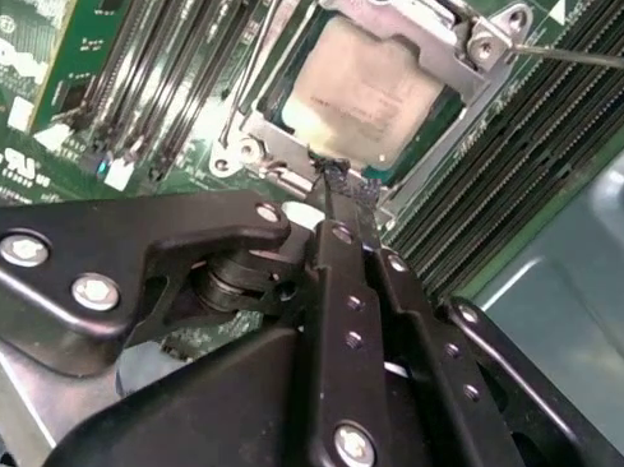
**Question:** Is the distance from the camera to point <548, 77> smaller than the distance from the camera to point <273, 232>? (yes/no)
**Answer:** no

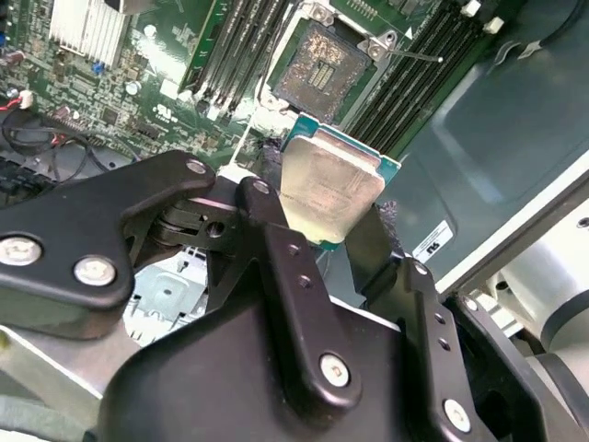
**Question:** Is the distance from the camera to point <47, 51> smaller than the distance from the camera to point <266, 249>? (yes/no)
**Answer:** no

